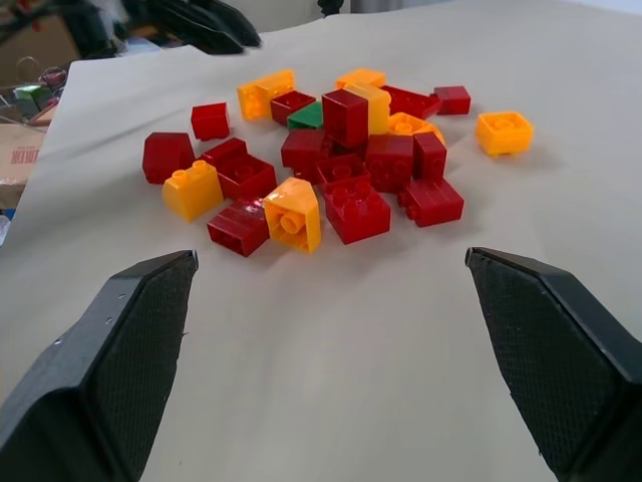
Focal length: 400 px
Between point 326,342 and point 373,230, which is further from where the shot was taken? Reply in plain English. point 373,230
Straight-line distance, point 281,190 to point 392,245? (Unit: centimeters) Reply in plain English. About 7.3 centimetres.
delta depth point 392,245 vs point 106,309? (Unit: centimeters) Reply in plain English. My estimate is 16.5 centimetres.
